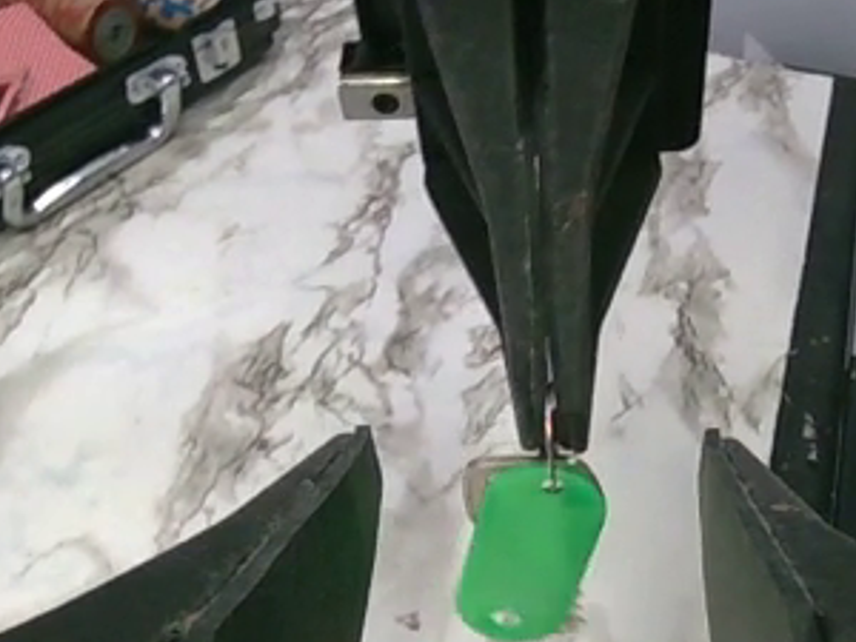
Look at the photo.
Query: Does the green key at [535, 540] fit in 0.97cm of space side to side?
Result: nope
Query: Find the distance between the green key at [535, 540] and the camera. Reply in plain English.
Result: The camera sees the green key at [535, 540] at a depth of 19.0cm.
